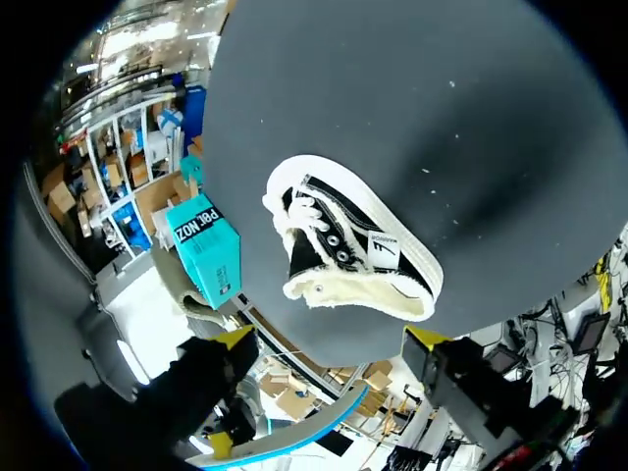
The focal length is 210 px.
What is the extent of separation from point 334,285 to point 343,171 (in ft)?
0.44

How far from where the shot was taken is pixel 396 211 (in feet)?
0.72

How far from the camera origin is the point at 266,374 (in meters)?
1.50

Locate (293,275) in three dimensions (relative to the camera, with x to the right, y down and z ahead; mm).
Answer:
(-30, 22, 185)

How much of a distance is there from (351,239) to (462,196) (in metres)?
0.12

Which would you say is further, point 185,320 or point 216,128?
point 185,320

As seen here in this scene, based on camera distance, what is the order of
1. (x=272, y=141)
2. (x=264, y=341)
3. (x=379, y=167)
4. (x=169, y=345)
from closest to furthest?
(x=379, y=167) → (x=272, y=141) → (x=264, y=341) → (x=169, y=345)

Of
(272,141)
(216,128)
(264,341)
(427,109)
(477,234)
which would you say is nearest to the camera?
(427,109)

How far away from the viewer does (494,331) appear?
27.57 inches

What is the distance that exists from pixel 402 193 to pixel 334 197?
0.07m

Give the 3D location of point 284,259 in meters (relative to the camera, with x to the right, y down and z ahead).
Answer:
(-0.091, 0.018, 0.427)

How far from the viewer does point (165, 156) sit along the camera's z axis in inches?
64.24

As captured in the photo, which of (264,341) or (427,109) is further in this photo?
(264,341)

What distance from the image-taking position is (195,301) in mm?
1792

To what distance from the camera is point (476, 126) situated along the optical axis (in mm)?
121

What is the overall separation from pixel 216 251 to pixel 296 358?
111.3cm

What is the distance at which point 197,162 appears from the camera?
1.46 m

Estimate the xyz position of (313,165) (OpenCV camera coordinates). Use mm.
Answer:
(-16, -100, 226)

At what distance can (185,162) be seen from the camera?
4.670 ft

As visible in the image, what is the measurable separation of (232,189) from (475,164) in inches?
17.97

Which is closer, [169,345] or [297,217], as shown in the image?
[297,217]

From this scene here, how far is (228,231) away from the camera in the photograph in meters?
0.51

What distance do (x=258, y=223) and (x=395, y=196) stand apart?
30.1 centimetres
